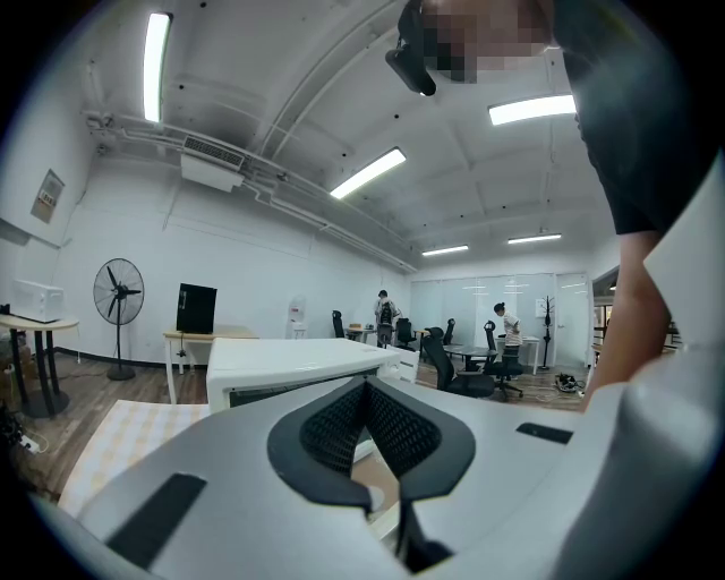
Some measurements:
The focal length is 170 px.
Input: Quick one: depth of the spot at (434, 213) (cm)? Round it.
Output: About 390cm.
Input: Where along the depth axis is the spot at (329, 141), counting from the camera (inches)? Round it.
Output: About 82in.
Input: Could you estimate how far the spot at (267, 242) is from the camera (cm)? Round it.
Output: About 278cm.
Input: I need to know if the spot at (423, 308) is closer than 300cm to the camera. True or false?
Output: False.
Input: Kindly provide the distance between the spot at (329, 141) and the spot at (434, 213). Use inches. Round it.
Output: About 116in.
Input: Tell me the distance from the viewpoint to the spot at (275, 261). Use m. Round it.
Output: About 2.89m.
